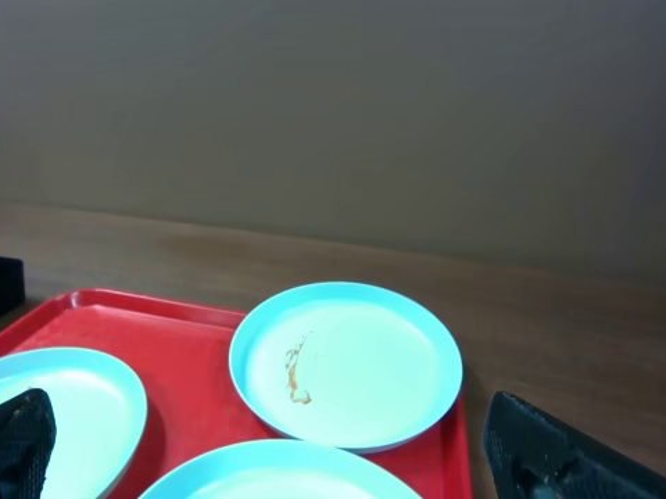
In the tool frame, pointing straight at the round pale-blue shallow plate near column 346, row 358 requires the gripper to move down.
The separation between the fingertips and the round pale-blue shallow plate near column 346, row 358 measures 12.5 in.
